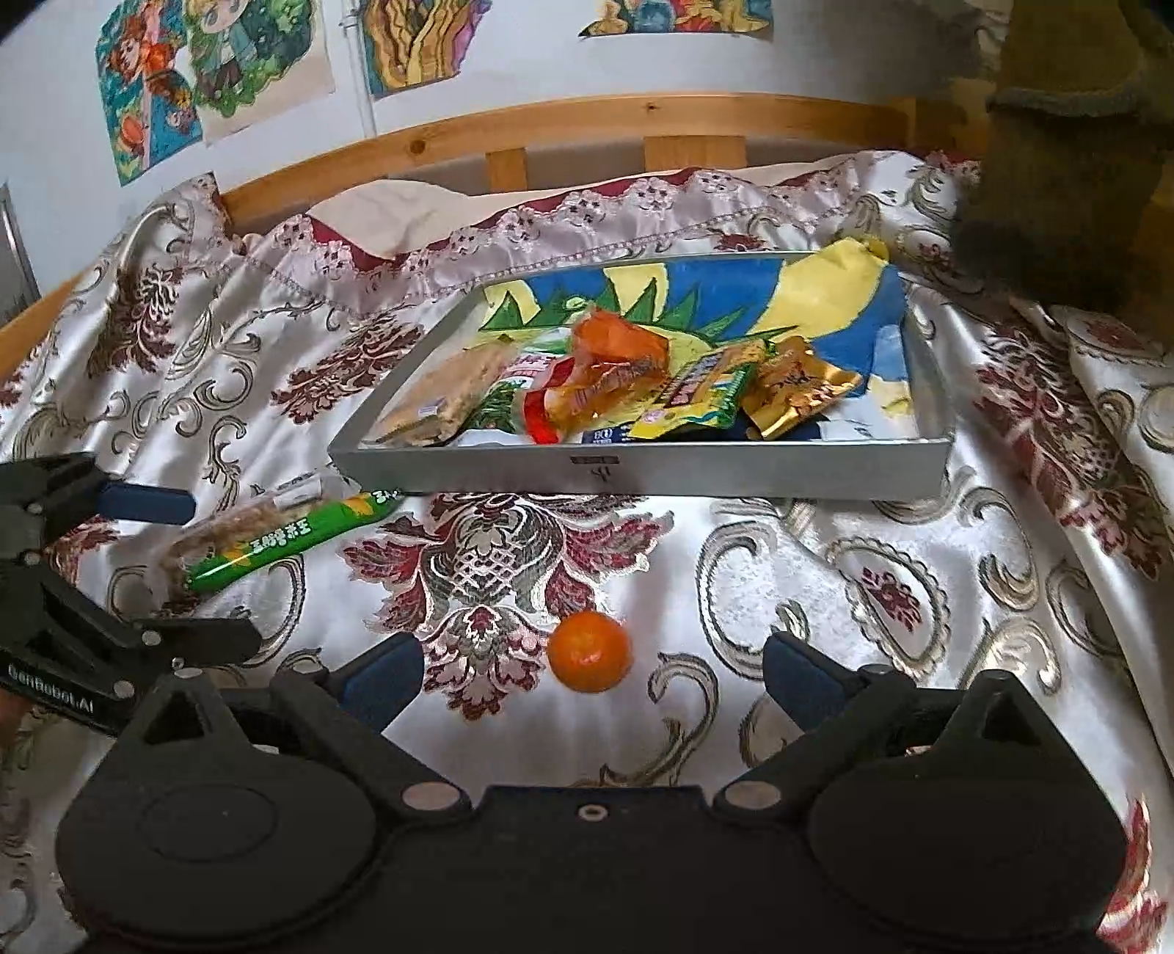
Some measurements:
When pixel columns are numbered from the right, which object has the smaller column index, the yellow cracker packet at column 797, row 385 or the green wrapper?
the yellow cracker packet
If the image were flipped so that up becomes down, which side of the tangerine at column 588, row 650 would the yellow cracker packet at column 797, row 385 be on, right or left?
right
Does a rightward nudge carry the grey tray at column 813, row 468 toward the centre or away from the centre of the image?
away from the centre
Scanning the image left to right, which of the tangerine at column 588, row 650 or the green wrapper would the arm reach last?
the tangerine
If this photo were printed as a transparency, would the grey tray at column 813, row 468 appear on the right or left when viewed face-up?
right
